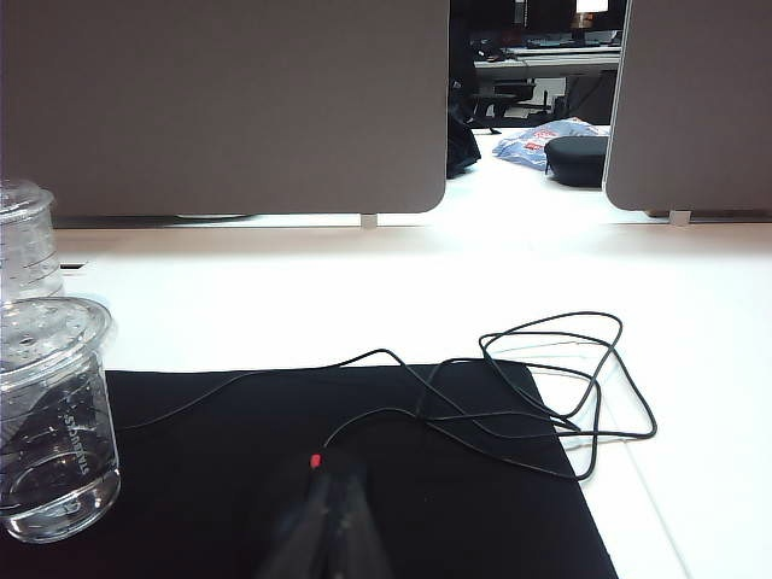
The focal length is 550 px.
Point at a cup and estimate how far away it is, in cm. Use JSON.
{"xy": [60, 477], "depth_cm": 27.7}
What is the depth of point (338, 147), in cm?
68.4
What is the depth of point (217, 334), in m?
0.487
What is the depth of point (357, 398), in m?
0.391
